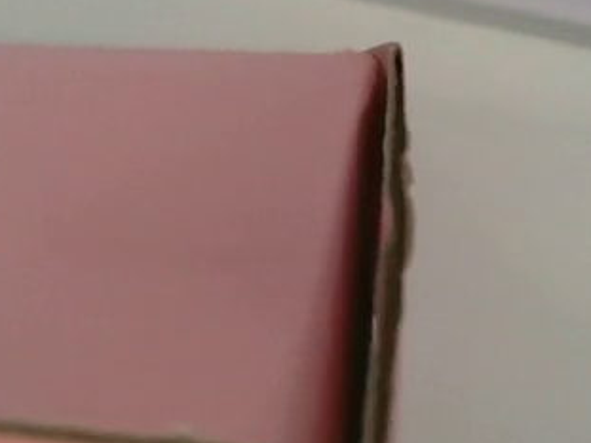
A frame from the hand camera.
Euclidean the surface at [447, 383]–the surface at [455, 240] ... 2.5 inches
viewer distance to the surface at [483, 0] ... 15.7 inches
depth to the surface at [447, 383] ... 10.8 inches
nearer the camera, the surface at [333, 42] or the surface at [455, 240] ... The surface at [455, 240]
